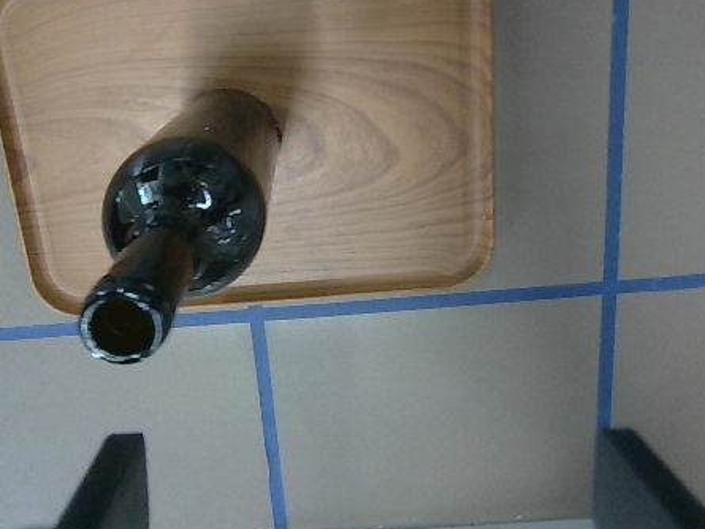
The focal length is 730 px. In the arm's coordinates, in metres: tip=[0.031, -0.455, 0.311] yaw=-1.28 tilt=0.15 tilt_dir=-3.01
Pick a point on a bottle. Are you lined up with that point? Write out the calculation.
Bottle: pixel (186, 200)
Going straight down, the gripper lands at: (342, 146)
Offset right in the picture ≈ -0.067 m
Offset up in the picture ≈ 0.015 m (as if seen from straight overhead; perspective puts the point's pixel below the landing spot)
Picture right, in the arm's axes = (cos(yaw), sin(yaw)) = (cos(-1.28), sin(-1.28)) = (0.287, -0.958)
Picture up, in the arm's axes = (-sin(yaw), cos(yaw)) = (0.958, 0.287)
Move = offset right · picture right + offset up · picture up = -0.067 · (0.287, -0.958) + 0.015 · (0.958, 0.287) = (-0.005, 0.068) m
New position = tip + move = (0.031, -0.455) + (-0.005, 0.068) = (0.026, -0.387) m
Length of the move = √((-0.005)² + 0.068²) = 0.068 m
Lined up (within 0.02 m)? 0.068 ≥ 0.02, so no
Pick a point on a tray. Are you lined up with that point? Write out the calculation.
Tray: pixel (362, 41)
Going straight down, the gripper lands at: (342, 146)
Offset right in the picture ≈ 0.012 m
Offset up in the picture ≈ 0.065 m
Picture right, in the arm's axes = (cos(yaw), sin(yaw)) = (cos(-1.28), sin(-1.28)) = (0.287, -0.958)
Picture up, in the arm's axes = (-sin(yaw), cos(yaw)) = (0.958, 0.287)
Move = offset right · picture right + offset up · picture up = 0.012 · (0.287, -0.958) + 0.065 · (0.958, 0.287) = (0.066, 0.007) m
New position = tip + move = (0.031, -0.455) + (0.066, 0.007) = (0.097, -0.448) m
Length of the move = √(0.066² + 0.007²) = 0.066 m
Lined up (within 0.02 m)? 0.066 ≥ 0.02, so no
